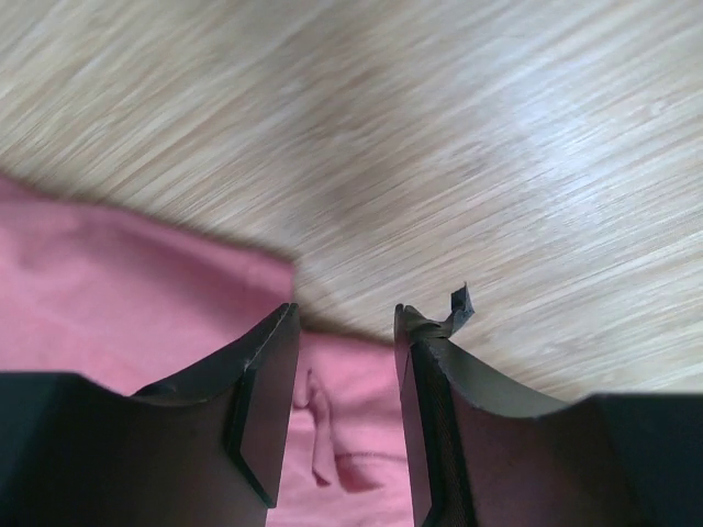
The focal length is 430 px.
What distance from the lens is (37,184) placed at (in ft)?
0.589

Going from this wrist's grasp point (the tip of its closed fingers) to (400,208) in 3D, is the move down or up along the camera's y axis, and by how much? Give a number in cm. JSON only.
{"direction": "up", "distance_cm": 3.9}

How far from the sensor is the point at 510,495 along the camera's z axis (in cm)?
5.2

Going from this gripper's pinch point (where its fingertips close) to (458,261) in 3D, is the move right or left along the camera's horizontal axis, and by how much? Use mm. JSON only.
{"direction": "right", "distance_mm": 45}

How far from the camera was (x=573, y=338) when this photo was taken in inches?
7.21

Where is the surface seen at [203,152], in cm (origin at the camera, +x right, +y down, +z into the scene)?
(-5.7, -4.3, 16.5)

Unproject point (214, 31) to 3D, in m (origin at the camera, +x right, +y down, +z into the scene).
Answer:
(-0.047, -0.079, 0.145)

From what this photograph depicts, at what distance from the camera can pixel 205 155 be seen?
6.51 inches

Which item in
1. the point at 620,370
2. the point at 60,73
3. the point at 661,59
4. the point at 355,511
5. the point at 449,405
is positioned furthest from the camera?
the point at 355,511

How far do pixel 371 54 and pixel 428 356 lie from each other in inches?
4.01

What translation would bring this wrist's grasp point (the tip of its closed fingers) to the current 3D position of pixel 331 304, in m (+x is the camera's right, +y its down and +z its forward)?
(-0.007, 0.000, 0.041)

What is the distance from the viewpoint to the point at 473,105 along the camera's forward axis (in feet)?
0.480

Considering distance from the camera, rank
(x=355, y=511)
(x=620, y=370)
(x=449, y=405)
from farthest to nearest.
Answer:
(x=355, y=511)
(x=620, y=370)
(x=449, y=405)

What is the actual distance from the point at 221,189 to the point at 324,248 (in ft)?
0.156

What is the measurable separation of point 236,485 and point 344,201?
0.113 m

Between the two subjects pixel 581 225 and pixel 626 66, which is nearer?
pixel 626 66

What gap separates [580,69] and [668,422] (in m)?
0.138

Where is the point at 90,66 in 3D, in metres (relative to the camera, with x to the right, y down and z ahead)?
(-0.095, -0.071, 0.155)

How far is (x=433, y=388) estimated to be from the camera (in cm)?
8.5

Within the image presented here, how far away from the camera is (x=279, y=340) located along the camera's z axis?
11.0 centimetres

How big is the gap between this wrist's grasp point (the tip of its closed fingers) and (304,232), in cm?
4.3

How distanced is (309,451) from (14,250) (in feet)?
0.563

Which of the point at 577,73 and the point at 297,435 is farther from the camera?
the point at 297,435

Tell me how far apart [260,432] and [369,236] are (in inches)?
3.85

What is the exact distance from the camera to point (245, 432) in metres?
0.078

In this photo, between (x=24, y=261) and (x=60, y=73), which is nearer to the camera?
(x=60, y=73)

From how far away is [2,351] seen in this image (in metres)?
0.229
